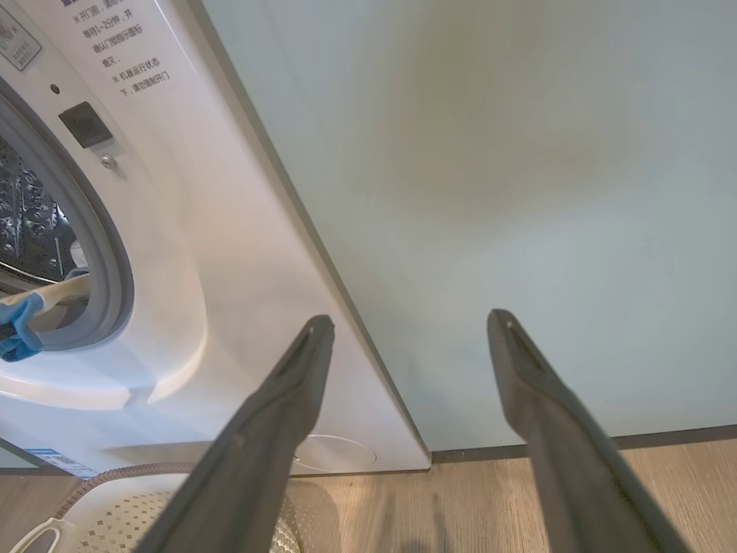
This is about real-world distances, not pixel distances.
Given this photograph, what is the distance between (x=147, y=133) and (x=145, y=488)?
1.527 feet

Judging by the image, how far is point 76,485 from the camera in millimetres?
710

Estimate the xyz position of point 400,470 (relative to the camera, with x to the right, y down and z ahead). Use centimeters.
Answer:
(4.5, 26.4, 50.2)

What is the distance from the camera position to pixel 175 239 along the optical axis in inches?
11.22

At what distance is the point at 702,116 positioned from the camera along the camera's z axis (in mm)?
160

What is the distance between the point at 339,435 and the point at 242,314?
0.204m

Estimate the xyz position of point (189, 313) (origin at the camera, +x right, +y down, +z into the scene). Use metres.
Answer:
(-0.152, 0.033, 0.339)

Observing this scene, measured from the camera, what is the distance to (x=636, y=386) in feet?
0.999

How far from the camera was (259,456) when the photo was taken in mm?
71

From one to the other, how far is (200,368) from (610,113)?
372 millimetres

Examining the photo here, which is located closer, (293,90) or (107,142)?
(293,90)

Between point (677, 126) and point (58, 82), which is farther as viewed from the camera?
point (58, 82)

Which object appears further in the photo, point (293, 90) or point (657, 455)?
point (657, 455)

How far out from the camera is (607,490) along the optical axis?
57mm

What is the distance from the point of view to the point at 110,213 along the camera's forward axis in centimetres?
28.0

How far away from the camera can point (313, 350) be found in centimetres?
9.4

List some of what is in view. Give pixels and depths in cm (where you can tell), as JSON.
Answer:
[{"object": "basket", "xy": [153, 514]}, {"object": "washing machine", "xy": [213, 254], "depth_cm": 26.6}, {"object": "pale green cabinet panel", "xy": [574, 192], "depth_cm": 19.7}]

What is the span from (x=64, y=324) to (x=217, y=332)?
0.608 feet
